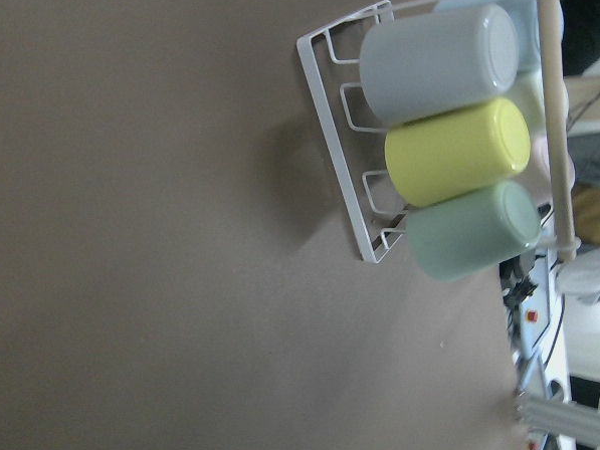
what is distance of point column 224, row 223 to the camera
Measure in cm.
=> That's 34 cm.
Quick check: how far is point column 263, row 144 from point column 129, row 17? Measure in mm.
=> 129 mm or so.
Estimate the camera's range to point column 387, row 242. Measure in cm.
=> It's 50 cm away.
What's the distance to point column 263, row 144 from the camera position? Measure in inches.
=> Depth: 14 in.
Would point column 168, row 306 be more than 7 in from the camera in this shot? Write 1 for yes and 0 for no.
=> 1
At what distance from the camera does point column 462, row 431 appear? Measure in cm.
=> It's about 70 cm away.
